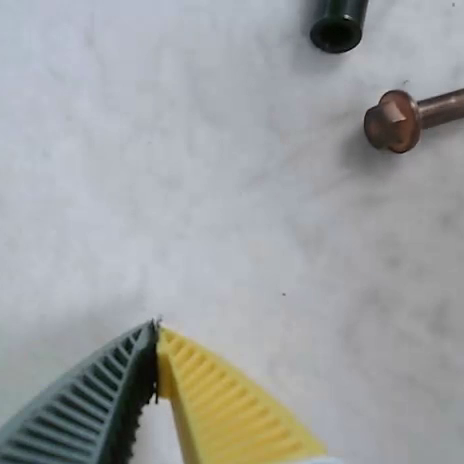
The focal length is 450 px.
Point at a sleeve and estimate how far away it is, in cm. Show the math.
Pixel: (337, 21)
Endpoints: (312, 27), (362, 27)
Apparent size = 362 - 312 = 50 px
Real size ≈ 1.7 cm
Depth = focal length × real size / apparent size = 450 × 1.7 / 50 = 15.3 cm
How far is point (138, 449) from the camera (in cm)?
13.6
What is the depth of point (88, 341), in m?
0.15
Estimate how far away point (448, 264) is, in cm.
14.8
